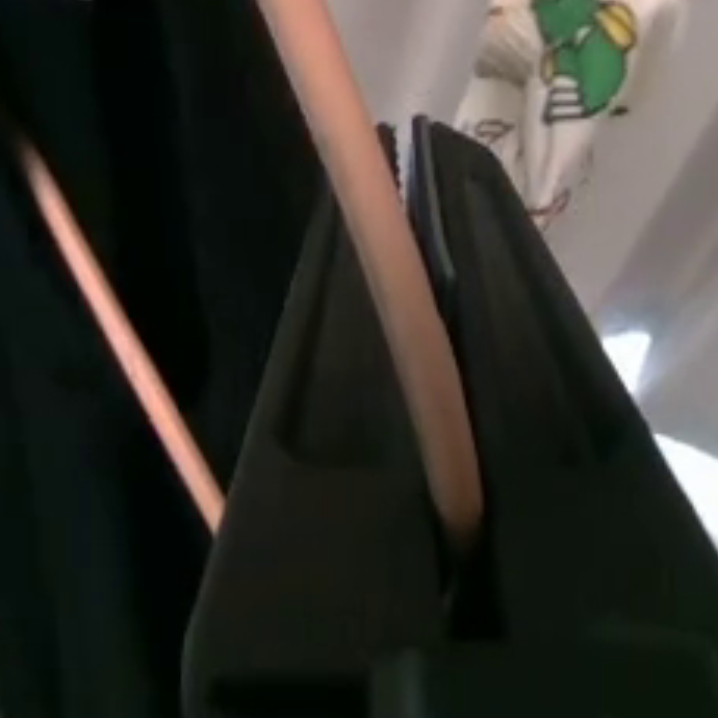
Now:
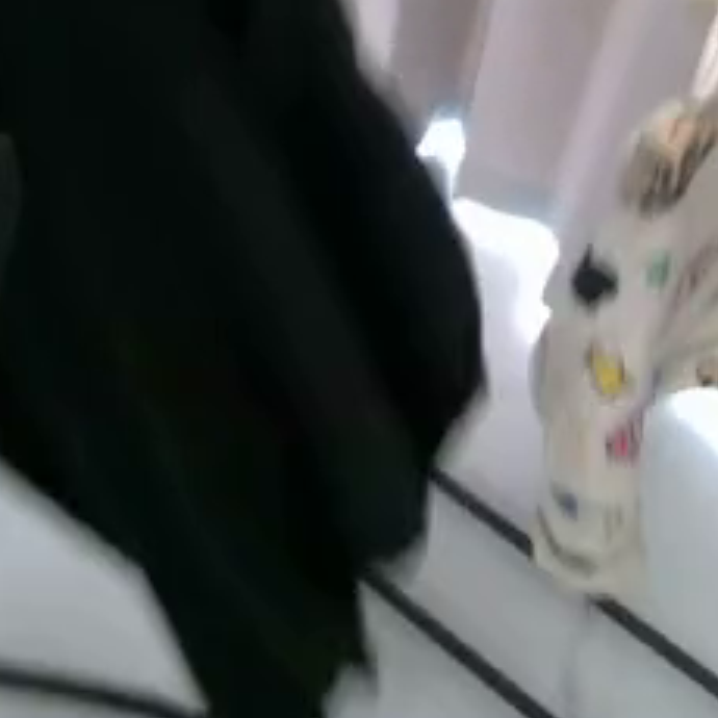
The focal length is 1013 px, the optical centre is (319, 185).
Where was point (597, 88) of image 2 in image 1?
[400, 53]
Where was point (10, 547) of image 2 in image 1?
out of view
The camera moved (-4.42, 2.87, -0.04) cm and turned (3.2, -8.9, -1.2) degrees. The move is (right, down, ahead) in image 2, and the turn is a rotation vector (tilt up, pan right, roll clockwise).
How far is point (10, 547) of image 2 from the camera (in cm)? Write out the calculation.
Same point in image 1: out of view, so can't triangulate
Depth: about 111.9 cm
